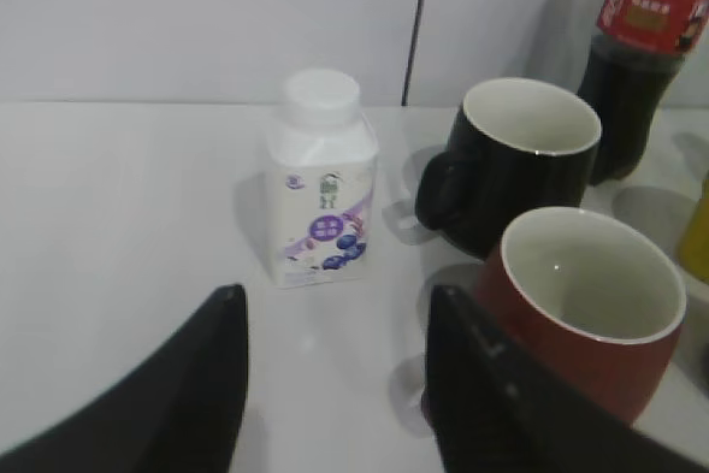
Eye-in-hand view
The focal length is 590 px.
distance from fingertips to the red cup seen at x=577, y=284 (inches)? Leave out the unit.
8.6
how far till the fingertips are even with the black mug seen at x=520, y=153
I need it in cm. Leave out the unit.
21.0
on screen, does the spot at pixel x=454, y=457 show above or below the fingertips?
Below
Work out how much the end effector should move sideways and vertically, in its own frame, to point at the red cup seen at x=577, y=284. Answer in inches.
right: 4.9 and down: 3.5
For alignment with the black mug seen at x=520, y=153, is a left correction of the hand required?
No
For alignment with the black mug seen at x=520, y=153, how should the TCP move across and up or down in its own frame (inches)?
right: 4.2 and down: 1.5
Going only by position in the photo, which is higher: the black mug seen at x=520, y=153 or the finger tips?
The black mug seen at x=520, y=153
